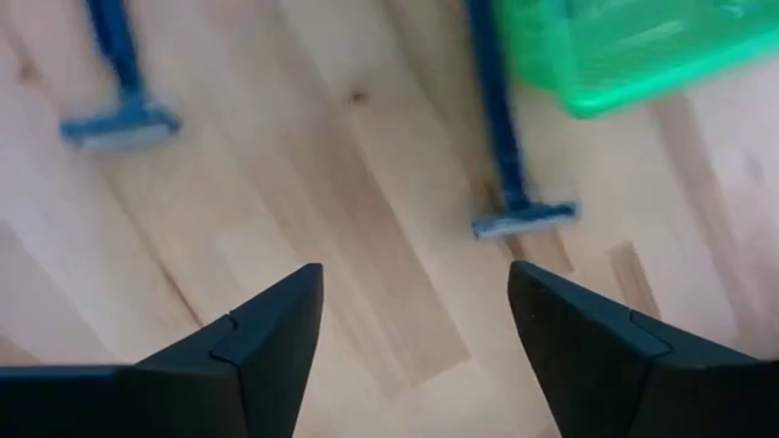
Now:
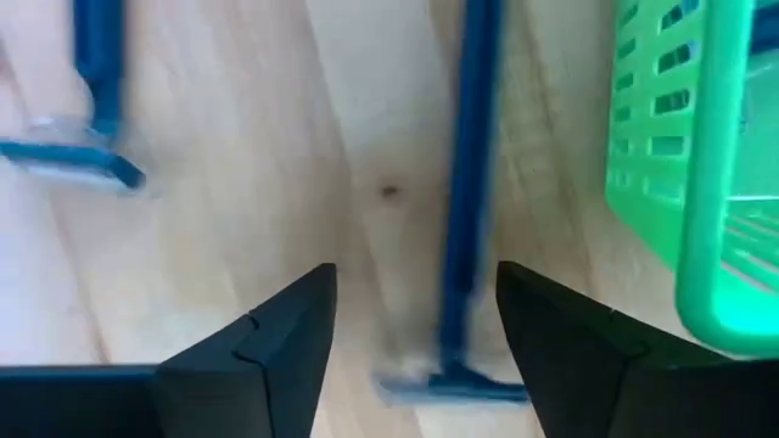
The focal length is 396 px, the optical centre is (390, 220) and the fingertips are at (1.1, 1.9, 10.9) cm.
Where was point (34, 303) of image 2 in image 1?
[104, 256]
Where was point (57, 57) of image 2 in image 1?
[73, 52]
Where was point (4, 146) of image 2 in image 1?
[64, 127]
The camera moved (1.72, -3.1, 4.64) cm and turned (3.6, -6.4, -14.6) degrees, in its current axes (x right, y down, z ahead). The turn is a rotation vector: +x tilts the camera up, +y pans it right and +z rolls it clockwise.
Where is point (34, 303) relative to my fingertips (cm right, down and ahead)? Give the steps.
Match in image 1: (104, 256)
Lens distortion: small
With the camera's turn undone = (104, 256) rotated by (-3.6, 6.4, 14.6) degrees = (163, 214)
Shift in x = 163 - 34 = 129 px
Pixels from centre = 163 - 390 = -227 px
Depth = (focal length * move right - pixels from centre * move ahead) / shift = (396 * 1.72 - (-227) * 4.64) / 129 = (681.12 - (-1053.28)) / 129 = 1734.4 / 129 = 13.4 cm
Right of the camera: about -12.2 cm
Down from the camera: about 2.8 cm
From the fingertips = (right, down, depth) - fingertips = (-12.2, 2.8, 13.4) - (1.1, 1.9, 10.9) = (-13.3, 0.9, 2.5) cm
If I closed now, would that point be between the fingertips? no
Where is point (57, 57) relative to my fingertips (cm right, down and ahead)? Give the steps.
Match in image 1: (73, 52)
Lens distortion: small
With the camera's turn undone = (73, 52) rotated by (-3.6, 6.4, 14.6) degrees = (190, 30)
Shift in x = 190 - 57 = 133 px
Pixels from centre = 190 - 390 = -200 px
Depth = (focal length * move right - pixels from centre * move ahead) / shift = (396 * 1.72 - (-200) * 4.64) / 133 = (681.12 - (-928)) / 133 = 1609.12 / 133 = 12.1 cm
Right of the camera = (x - centre x) * depth / focal length = (57 - 390) * 12.1 / 396 = -10.2 cm
Down from the camera = (y - centre y) * depth / focal length = (57 - 220) * 12.1 / 396 = -5.0 cm
From the fingertips = (right, down, depth) - fingertips = (-10.2, -5.0, 12.1) - (1.1, 1.9, 10.9) = (-11.3, -6.9, 1.2) cm
If I closed now, would that point be between the fingertips? no
